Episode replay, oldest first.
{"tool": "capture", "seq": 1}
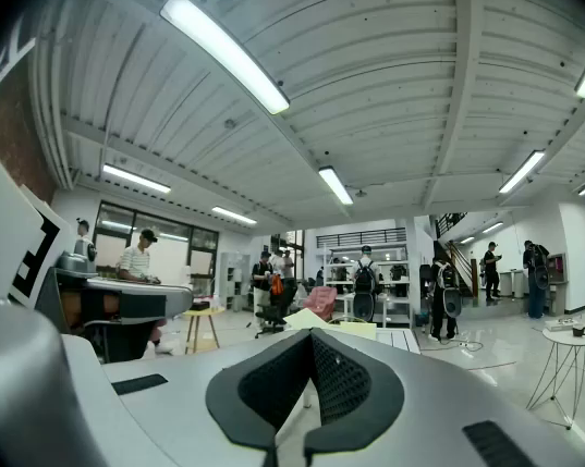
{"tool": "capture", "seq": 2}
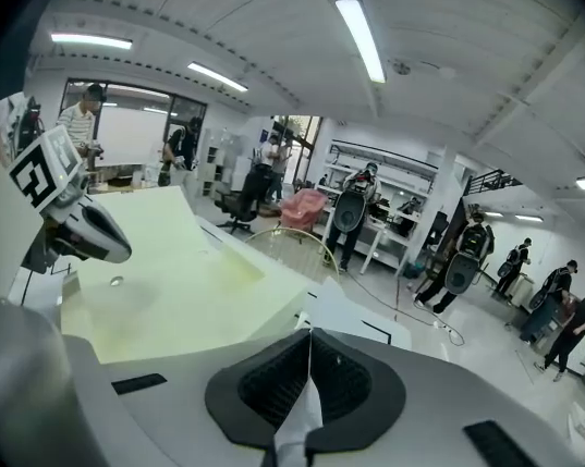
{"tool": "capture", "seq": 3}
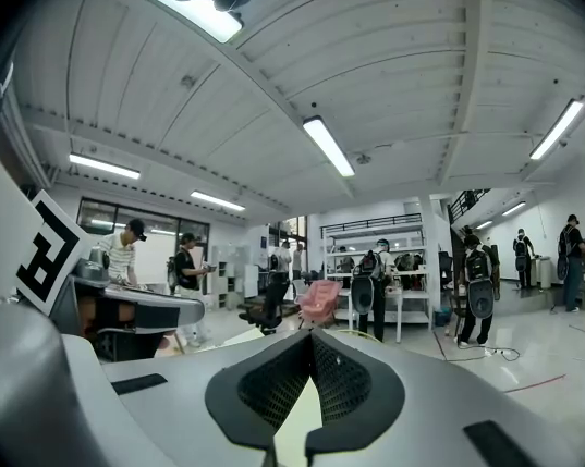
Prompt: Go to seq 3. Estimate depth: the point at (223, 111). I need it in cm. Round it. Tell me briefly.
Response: Estimated at 159 centimeters.

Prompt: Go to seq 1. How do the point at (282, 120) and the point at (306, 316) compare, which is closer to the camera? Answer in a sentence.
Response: Pretty sure it's the point at (306, 316).

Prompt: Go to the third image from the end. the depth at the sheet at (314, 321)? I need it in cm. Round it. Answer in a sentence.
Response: It's roughly 95 centimeters from the lens.

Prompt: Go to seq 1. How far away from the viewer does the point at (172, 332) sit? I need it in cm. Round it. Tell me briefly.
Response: Estimated at 231 centimeters.

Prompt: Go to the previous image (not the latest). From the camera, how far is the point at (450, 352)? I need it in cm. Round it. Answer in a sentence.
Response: The depth is 91 centimeters.

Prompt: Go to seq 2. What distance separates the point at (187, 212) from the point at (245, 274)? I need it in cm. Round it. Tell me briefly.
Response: Roughly 27 centimeters.

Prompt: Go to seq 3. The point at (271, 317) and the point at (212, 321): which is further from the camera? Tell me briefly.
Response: The point at (212, 321).

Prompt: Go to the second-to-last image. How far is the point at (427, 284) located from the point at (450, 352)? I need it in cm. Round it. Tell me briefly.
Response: Estimated: 121 centimeters.

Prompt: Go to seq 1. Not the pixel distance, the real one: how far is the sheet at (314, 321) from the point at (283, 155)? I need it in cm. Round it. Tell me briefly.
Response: approx 215 centimeters

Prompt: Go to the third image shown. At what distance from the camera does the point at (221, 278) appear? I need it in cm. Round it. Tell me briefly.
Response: 415 centimeters.

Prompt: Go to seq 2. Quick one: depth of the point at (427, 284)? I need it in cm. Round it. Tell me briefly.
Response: 193 centimeters from the camera.

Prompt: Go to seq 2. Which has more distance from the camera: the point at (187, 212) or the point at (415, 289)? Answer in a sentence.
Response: I think the point at (415, 289).

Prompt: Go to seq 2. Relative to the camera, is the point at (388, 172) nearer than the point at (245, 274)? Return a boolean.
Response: False

